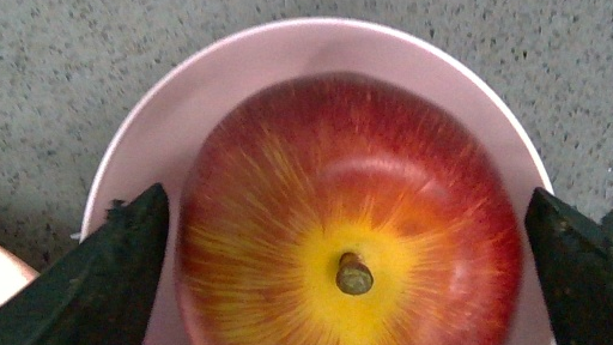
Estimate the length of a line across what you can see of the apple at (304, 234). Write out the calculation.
Real span ≈ 6.5 cm
Endpoints: (177, 234), (519, 234)
Apparent span = 519 - 177 = 342 px
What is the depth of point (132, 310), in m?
0.08
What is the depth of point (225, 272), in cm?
8.5
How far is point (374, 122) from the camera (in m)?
0.09
